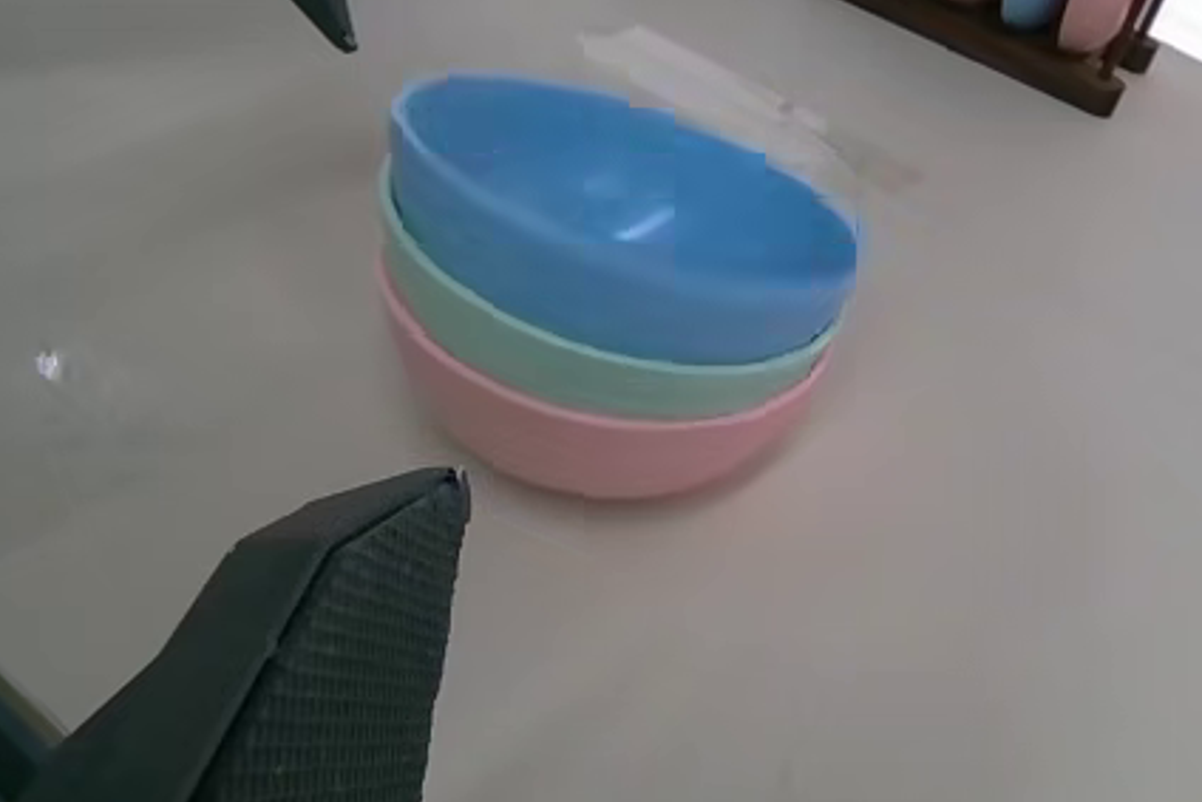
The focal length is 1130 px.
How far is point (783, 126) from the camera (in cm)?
54.0
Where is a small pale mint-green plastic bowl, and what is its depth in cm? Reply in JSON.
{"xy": [579, 378], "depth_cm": 27.7}
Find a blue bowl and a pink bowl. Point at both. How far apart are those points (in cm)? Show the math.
Blue bowl: pixel (616, 179), depth ≈ 36.7 cm
Pink bowl: pixel (542, 443), depth ≈ 29.5 cm
Difference across the image ≈ 8.3 cm
Depth difference = 36.7 − 29.5 = 7.2 cm
Total distance = √(difference across the image² + depth difference²) = √(8.3² + 7.2²) = 11.0 cm
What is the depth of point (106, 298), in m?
0.336
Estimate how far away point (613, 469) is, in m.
0.298
